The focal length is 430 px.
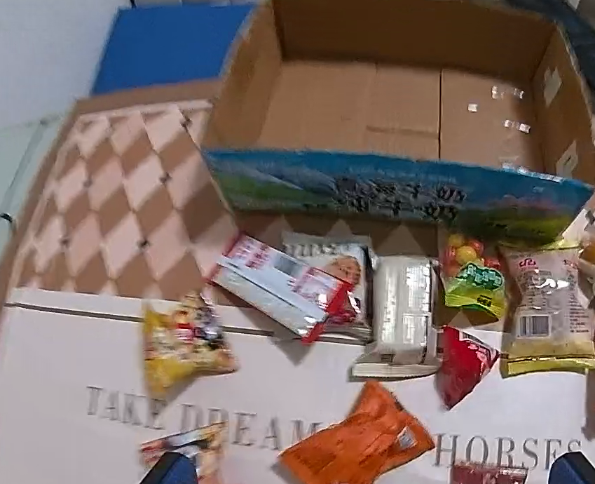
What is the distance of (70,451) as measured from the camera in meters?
0.365

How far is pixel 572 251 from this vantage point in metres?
0.378

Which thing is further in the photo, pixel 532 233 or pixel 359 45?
pixel 359 45

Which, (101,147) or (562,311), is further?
(101,147)

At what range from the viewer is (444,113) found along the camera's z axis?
0.489 m

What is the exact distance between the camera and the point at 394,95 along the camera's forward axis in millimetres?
511

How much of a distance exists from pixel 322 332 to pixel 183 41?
85.9 centimetres

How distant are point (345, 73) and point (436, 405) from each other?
1.382 ft

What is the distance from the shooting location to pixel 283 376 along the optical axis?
373 millimetres

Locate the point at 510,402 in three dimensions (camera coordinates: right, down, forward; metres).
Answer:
(0.191, 0.141, 0.332)

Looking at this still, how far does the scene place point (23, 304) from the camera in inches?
17.96

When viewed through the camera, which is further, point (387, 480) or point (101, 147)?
point (101, 147)

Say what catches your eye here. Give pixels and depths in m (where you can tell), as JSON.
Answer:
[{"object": "open box", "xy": [404, 182], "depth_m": 0.362}, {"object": "red-white packet", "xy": [284, 291], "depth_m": 0.382}, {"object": "orange pouch", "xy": [358, 456], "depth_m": 0.304}, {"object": "white pack", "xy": [400, 316], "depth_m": 0.359}, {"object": "clear bag", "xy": [547, 308]}, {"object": "counter", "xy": [39, 344], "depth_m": 0.427}]

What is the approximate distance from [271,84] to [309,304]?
0.992 ft

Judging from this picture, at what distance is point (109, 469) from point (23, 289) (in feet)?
0.843

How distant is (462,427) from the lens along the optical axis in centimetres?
32.8

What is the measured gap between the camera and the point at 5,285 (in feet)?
1.561

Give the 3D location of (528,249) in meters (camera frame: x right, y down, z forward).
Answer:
(0.226, 0.000, 0.384)
